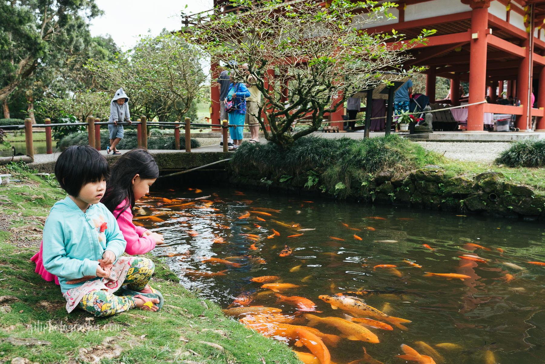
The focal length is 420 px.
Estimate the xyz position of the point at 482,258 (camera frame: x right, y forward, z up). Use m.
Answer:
(2.72, 5.39, -0.99)

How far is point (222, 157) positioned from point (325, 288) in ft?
25.4

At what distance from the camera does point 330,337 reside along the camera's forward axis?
330 centimetres

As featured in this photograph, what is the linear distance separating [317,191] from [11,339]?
8.35m

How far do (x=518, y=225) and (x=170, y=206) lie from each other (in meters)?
6.54

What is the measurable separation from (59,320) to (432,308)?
3.15 metres

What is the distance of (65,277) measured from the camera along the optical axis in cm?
244

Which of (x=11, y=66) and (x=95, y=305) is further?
(x=11, y=66)

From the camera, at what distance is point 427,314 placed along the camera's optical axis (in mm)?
3793

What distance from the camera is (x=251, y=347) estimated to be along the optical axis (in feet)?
8.55

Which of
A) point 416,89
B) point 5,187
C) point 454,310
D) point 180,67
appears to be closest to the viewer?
point 454,310

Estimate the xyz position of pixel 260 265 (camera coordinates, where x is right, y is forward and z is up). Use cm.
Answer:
(-15, 504, -101)

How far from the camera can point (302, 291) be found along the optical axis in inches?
168

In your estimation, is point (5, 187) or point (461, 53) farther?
point (461, 53)

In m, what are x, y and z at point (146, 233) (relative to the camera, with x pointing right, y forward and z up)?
(-0.95, 3.13, -0.39)

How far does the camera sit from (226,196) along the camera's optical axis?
1001 cm

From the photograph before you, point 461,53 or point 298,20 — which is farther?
point 461,53

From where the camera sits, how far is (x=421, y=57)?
16109 millimetres

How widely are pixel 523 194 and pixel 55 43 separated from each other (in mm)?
30165

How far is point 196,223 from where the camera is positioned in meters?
7.18

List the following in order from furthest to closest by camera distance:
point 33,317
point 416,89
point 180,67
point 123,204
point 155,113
point 416,89, point 155,113, point 180,67, point 123,204, point 33,317

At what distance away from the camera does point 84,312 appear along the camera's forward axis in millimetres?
2539

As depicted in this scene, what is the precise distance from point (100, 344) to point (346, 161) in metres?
7.81
